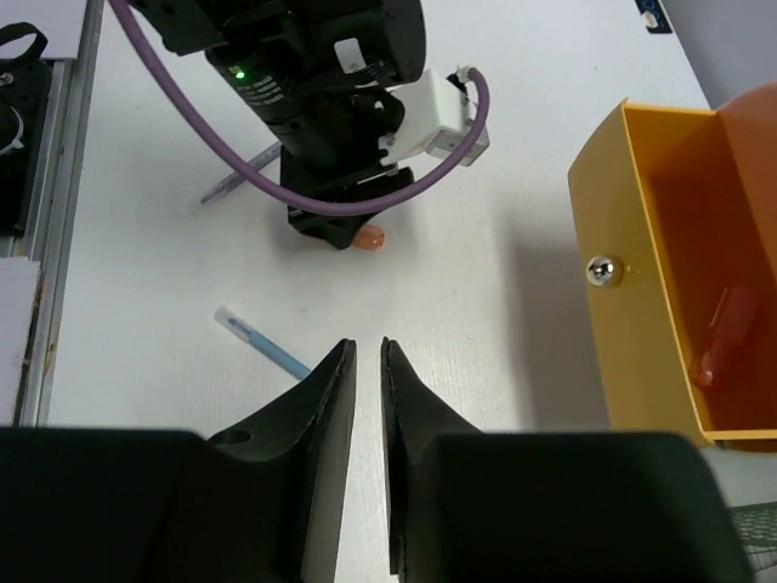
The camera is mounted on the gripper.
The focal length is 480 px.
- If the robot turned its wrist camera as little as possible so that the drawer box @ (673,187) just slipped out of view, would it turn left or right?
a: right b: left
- b
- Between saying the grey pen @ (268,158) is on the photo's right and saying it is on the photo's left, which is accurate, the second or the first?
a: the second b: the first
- a
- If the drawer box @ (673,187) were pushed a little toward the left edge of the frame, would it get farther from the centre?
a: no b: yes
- a
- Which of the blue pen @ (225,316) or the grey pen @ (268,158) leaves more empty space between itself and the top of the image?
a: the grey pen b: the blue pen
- b
